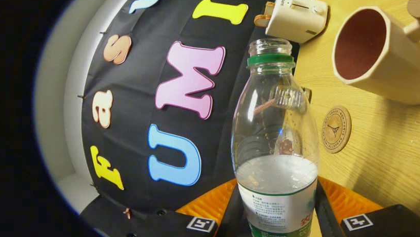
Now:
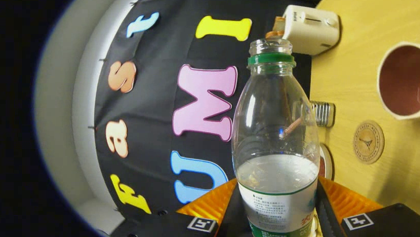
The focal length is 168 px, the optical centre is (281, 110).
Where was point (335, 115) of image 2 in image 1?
[310, 101]
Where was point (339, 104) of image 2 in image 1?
[315, 90]
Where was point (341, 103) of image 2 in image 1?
[317, 89]
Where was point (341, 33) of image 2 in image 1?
[327, 21]
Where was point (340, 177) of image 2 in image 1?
hidden
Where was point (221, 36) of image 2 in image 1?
[216, 18]
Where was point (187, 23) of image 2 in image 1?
[187, 4]
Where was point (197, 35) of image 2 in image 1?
[194, 15]
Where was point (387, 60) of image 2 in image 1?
[345, 29]
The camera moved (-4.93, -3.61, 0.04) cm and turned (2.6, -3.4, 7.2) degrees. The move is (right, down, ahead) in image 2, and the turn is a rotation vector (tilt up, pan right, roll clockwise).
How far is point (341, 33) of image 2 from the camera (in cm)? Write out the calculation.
Same point in image 1: (327, 21)
Lens distortion: too large to triangulate
Depth by eye ~ 45.7 cm
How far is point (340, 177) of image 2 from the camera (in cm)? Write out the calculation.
Same point in image 1: hidden, so can't triangulate
Depth by eye ~ 38.9 cm
